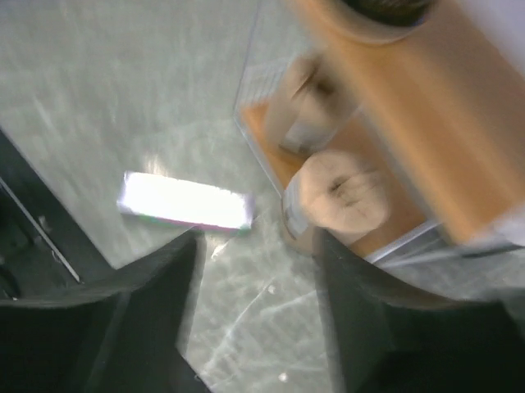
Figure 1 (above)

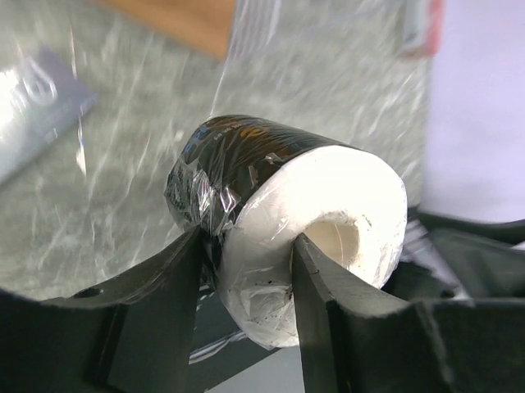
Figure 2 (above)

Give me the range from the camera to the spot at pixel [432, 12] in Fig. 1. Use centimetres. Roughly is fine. 30 cm
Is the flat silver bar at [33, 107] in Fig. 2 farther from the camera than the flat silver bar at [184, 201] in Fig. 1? no
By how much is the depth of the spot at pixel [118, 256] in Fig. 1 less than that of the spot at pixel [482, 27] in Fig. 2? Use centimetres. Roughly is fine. 17 cm
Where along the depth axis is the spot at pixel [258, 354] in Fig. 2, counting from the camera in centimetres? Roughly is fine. 41 cm
